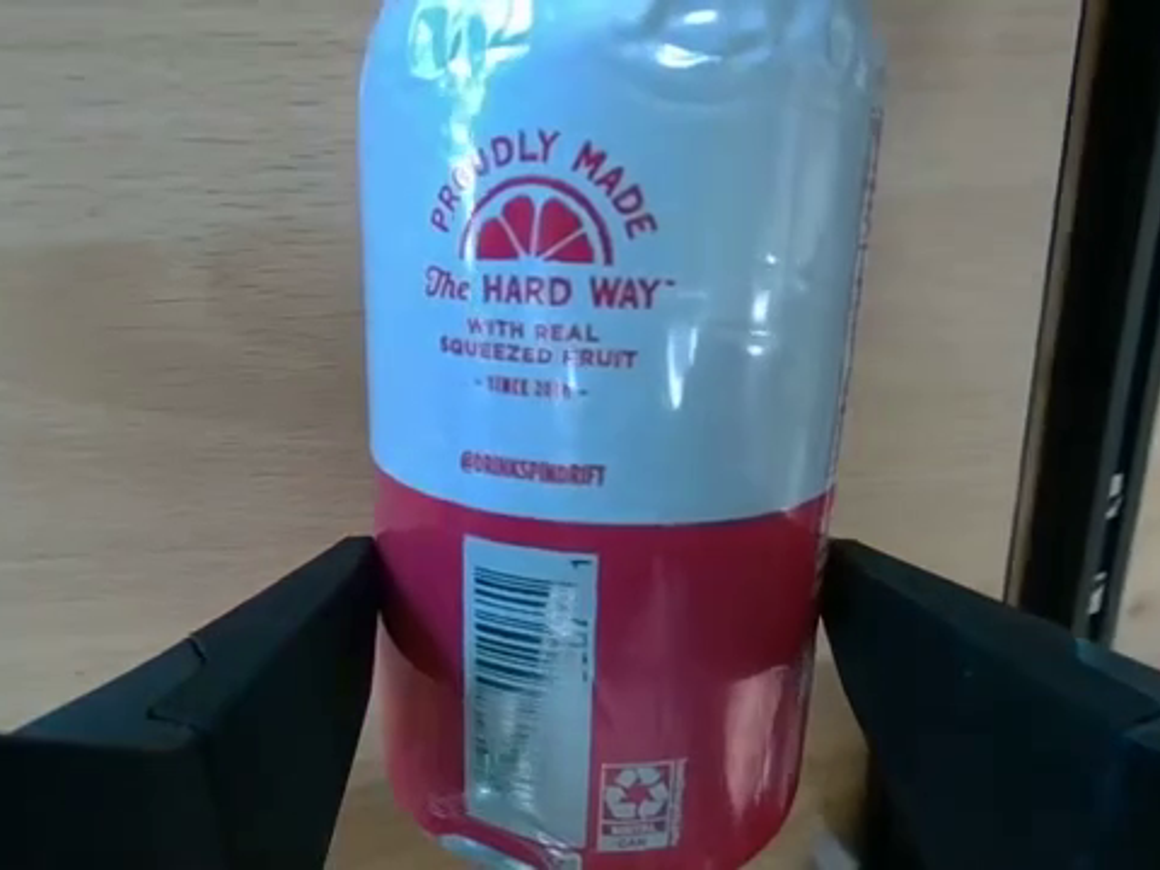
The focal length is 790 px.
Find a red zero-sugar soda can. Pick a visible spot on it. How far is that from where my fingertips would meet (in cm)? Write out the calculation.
Where the fingertips would meet: pixel (619, 570), depth ~ 10.9 cm
Red zero-sugar soda can: pixel (622, 143), depth ~ 7.4 cm
Forward = object depth - fingertip depth = 7.4 - 10.9 = -3.5 cm
Right of the fingertips ~ -0.3 cm
Down from the fingertips ~ -4.6 cm
Straight-line distance = sqrt(forward**2 + right**2 + down**2) = sqrt((-3.5)**2 + (-0.3)**2 + (-4.6)**2) = 5.8 cm
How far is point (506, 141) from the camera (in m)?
0.07
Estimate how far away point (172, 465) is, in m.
0.13
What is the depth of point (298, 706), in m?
0.08
